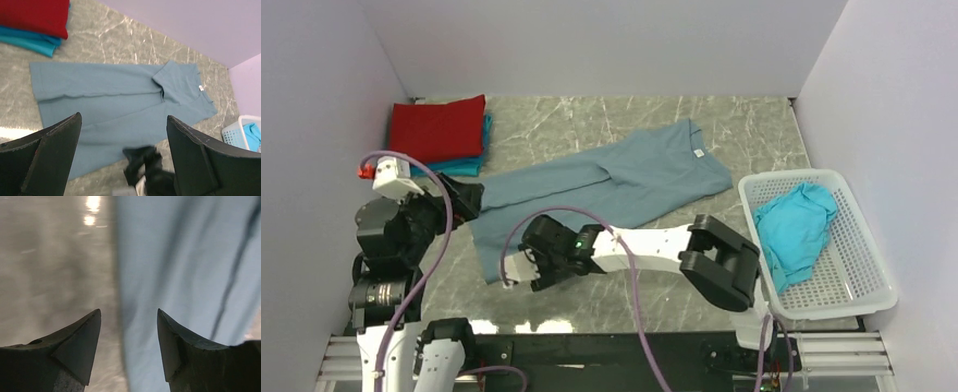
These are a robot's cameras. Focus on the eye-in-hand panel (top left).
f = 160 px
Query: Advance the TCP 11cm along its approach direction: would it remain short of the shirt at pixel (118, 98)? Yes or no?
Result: yes
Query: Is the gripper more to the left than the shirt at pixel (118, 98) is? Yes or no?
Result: no
